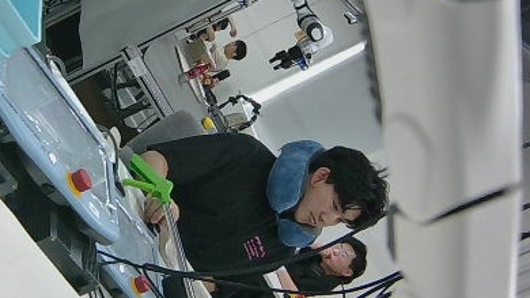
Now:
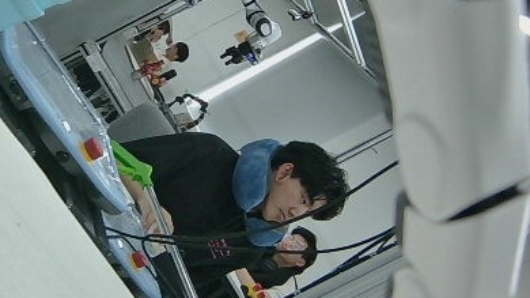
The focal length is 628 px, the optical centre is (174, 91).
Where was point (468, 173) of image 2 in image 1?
moved
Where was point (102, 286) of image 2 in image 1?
out of view
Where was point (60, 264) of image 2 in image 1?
out of view
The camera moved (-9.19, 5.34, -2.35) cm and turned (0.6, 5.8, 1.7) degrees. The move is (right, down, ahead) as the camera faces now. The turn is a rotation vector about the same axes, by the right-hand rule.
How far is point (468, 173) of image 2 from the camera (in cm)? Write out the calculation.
Match in image 1: it moved, so can't triangulate
Depth by eye ≈ 9.0 cm
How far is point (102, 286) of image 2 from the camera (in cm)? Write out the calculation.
Match in image 1: out of view, so can't triangulate
Depth by eye ≈ 65.1 cm
